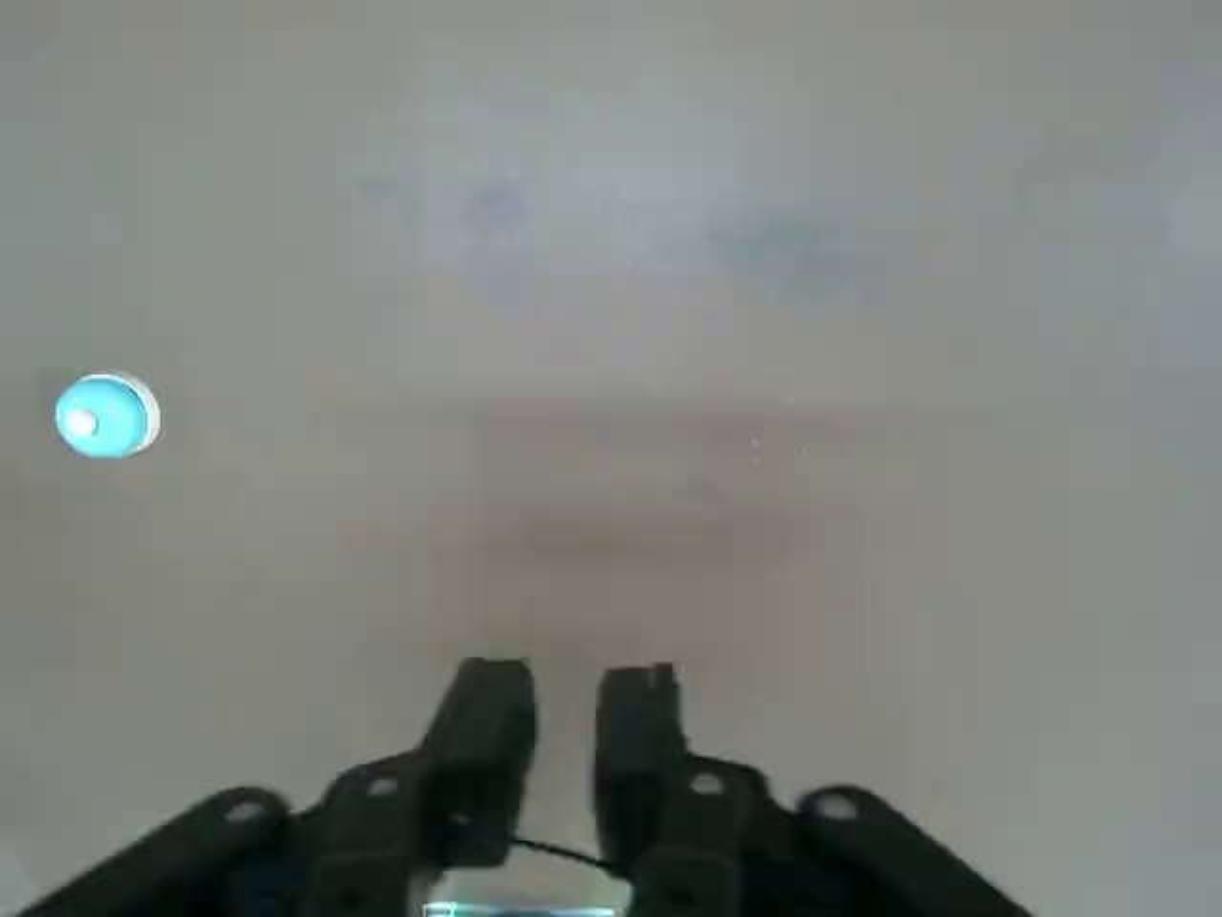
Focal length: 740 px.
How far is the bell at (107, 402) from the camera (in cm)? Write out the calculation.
Real size ≈ 6.1 cm
Endpoints: (107, 373), (107, 457)
Size in pixels = 457 - 373 = 84 px
Distance from the camera = focal length × real size / size in pixels = 740 × 6.1 / 84 = 53.7 cm
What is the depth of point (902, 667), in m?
0.629
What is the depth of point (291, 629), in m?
0.605
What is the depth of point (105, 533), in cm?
58.2
